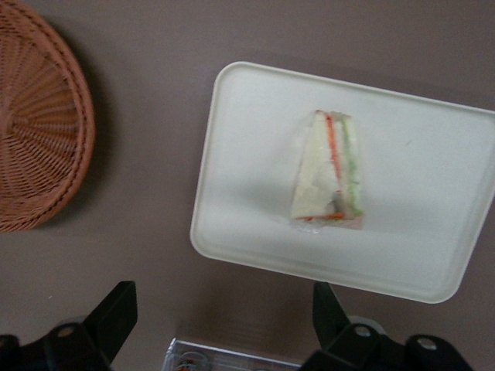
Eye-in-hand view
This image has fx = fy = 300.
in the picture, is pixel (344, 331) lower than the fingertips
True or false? True
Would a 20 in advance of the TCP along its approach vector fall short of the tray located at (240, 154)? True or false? False
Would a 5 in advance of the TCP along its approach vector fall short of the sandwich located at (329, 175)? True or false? True
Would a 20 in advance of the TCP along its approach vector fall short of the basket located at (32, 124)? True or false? False
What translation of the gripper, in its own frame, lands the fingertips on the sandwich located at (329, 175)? Right by 4.7 in, up by 1.3 in, forward by 9.3 in
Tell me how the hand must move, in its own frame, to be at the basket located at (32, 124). Left by 11.1 in, up by 3.9 in, forward by 10.3 in
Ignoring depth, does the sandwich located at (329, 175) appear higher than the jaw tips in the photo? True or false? True
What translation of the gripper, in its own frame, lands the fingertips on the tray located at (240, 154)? Right by 0.1 in, up by 2.3 in, forward by 9.8 in
